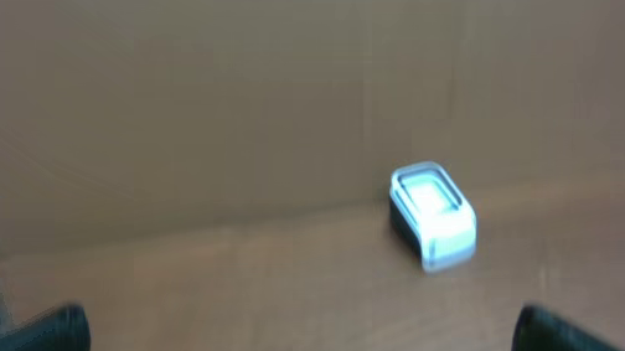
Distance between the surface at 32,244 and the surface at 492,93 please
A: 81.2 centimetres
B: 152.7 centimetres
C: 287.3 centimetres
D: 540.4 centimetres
A
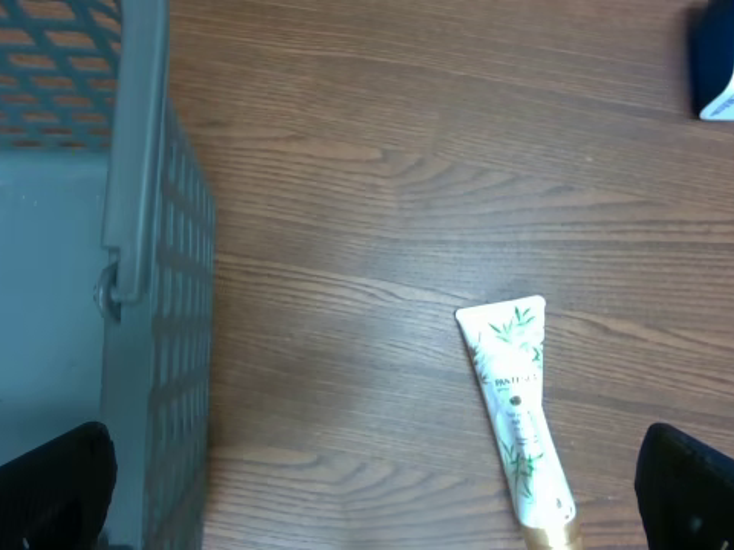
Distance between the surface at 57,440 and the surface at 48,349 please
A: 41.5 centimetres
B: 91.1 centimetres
A
